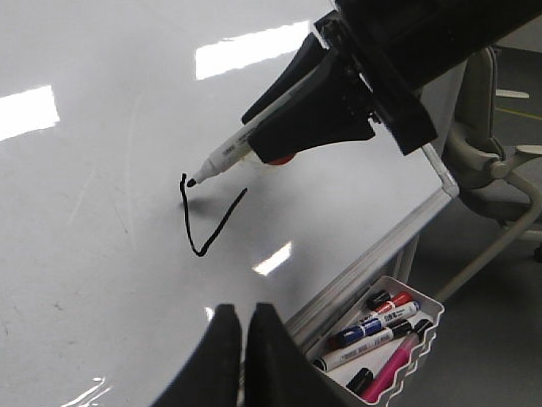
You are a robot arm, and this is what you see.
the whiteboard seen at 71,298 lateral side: Left
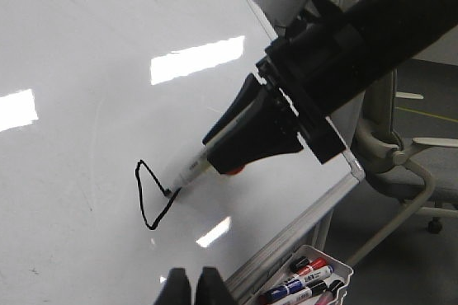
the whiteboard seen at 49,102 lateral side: Left
